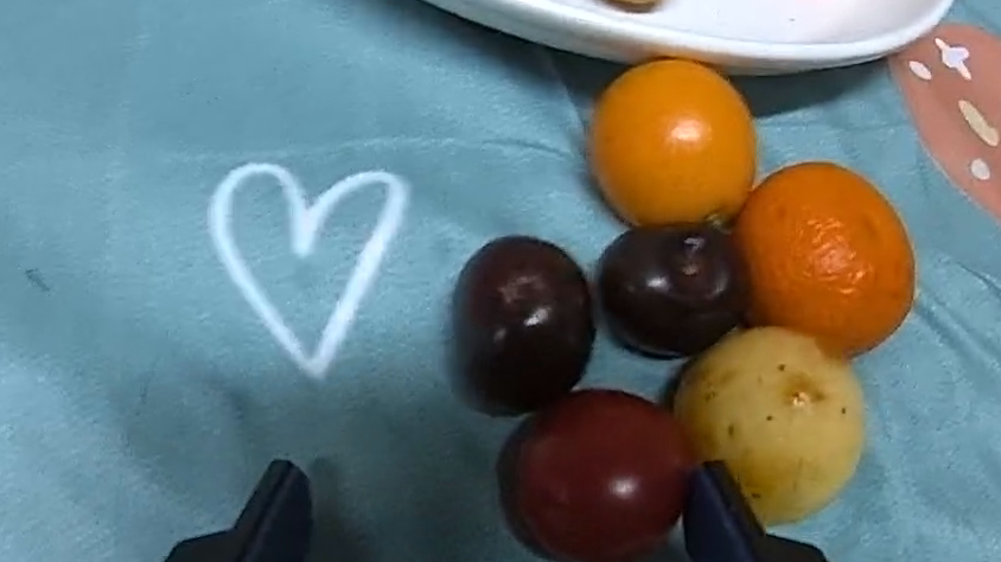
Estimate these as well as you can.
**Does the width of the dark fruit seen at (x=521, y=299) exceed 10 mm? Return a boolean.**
true

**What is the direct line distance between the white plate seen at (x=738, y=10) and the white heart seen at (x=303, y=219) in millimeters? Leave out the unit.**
140

